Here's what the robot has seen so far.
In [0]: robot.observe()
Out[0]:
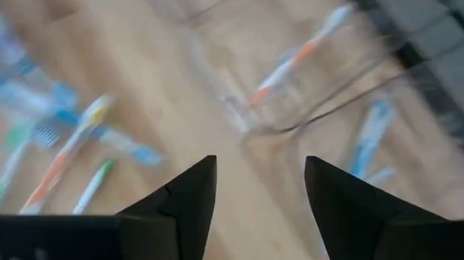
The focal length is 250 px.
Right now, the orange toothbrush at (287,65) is 233 millimeters from the gripper tips.
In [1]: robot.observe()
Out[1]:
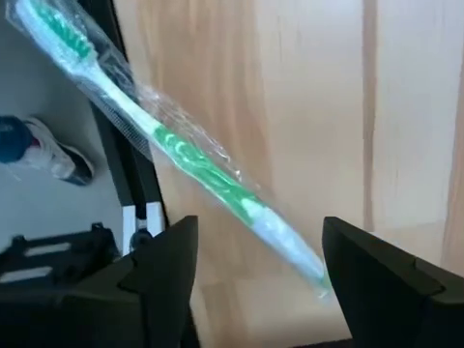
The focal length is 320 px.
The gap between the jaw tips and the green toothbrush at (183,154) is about 48 millimeters.
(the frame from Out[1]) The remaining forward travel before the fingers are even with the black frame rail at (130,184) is 40 millimeters.
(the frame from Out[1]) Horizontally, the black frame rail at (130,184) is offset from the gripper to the left.
